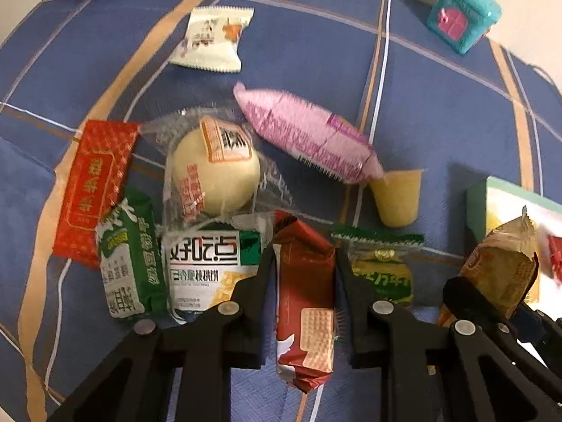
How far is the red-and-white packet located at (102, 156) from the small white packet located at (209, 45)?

around 5.0 in

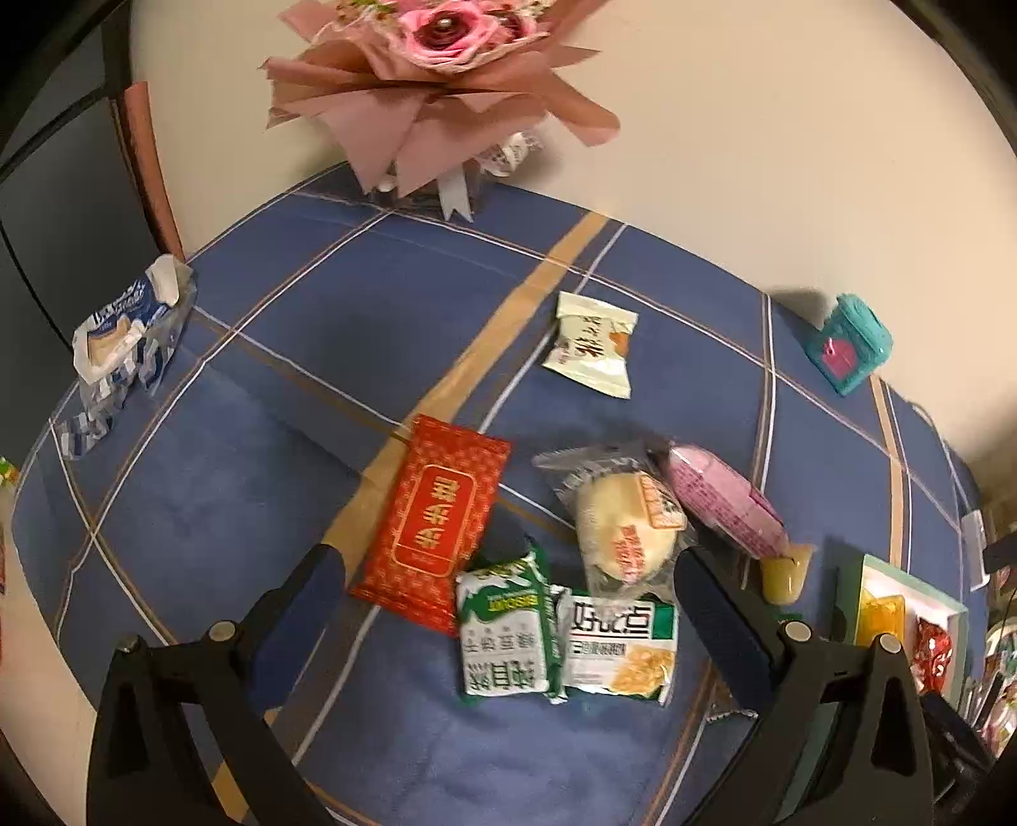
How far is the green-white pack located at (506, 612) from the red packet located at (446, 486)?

around 3.1 in

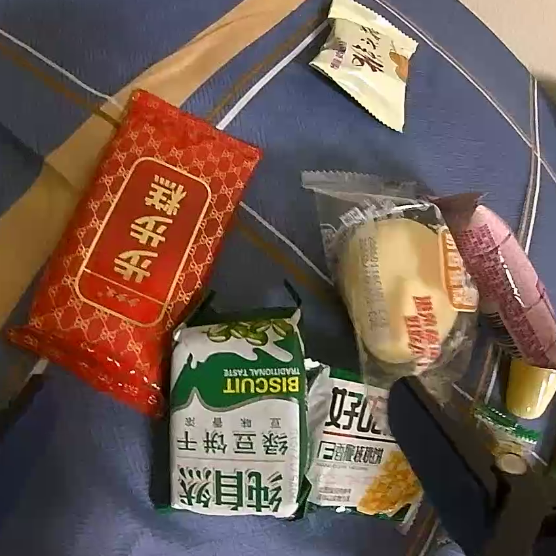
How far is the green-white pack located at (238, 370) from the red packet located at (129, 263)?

around 2.1 in

